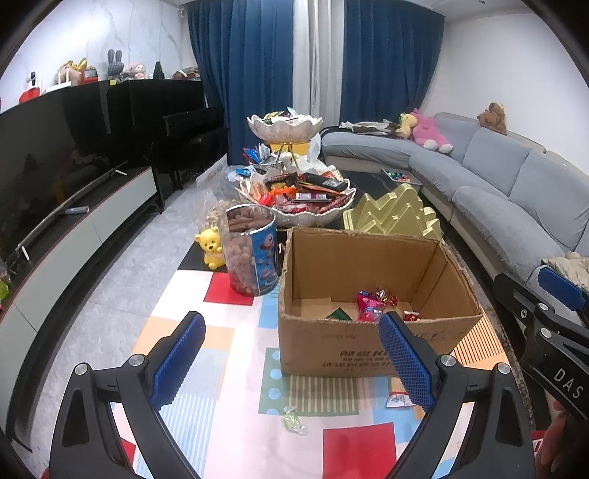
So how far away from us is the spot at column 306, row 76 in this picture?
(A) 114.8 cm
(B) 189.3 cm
(B) 189.3 cm
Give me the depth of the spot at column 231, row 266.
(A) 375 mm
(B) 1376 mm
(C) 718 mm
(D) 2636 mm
(A) 375 mm
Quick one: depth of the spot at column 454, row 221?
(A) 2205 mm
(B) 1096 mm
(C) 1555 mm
(B) 1096 mm
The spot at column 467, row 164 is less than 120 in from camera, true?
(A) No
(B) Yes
(B) Yes
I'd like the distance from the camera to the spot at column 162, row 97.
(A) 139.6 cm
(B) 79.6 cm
(A) 139.6 cm
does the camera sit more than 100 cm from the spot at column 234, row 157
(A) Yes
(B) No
(A) Yes
